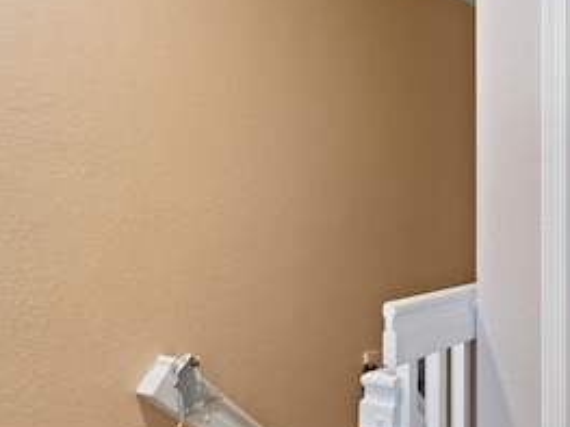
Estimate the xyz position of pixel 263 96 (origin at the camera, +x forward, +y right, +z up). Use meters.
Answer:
(2.43, -0.06, 0.40)

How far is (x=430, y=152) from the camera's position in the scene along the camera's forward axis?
321cm

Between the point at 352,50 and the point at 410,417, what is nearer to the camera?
the point at 410,417

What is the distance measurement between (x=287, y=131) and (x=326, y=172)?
25cm

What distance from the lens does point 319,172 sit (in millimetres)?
2627

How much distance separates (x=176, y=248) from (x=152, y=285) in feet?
0.43

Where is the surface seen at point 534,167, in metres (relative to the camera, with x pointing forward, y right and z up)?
(1.38, 0.52, 0.10)

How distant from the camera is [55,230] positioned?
6.24 feet

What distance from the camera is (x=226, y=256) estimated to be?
7.56 feet

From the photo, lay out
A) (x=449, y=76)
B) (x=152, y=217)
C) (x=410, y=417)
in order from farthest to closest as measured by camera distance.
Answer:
(x=449, y=76) → (x=152, y=217) → (x=410, y=417)

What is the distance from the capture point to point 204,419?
2.12m

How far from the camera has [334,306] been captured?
270 centimetres

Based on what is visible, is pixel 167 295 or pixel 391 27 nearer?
pixel 167 295

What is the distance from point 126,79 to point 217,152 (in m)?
0.37

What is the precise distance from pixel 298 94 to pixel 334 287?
0.74m

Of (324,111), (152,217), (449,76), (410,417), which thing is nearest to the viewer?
(410,417)

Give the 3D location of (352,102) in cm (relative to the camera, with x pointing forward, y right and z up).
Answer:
(278, 28, 44)

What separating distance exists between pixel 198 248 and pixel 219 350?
33cm

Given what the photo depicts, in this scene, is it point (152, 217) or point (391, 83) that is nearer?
point (152, 217)

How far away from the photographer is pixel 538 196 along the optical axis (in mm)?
1380

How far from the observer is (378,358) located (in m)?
2.84

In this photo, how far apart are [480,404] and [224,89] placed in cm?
132

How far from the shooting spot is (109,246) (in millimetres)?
2010
